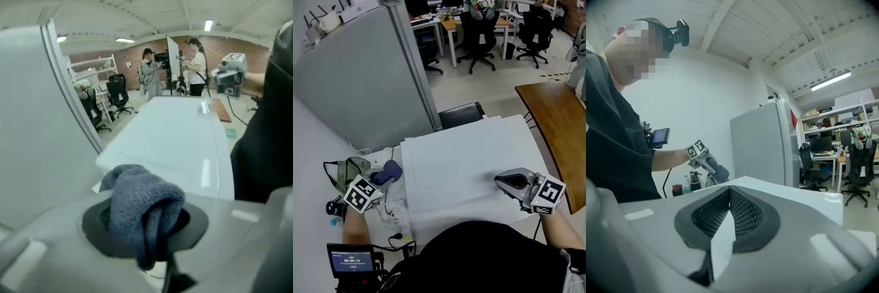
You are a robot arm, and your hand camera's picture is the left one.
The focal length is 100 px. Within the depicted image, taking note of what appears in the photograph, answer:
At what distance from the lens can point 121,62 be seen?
141.69 inches

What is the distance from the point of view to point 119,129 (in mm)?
2084

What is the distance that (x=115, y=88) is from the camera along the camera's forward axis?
6.348ft

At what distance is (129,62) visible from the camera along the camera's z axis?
11.681 feet
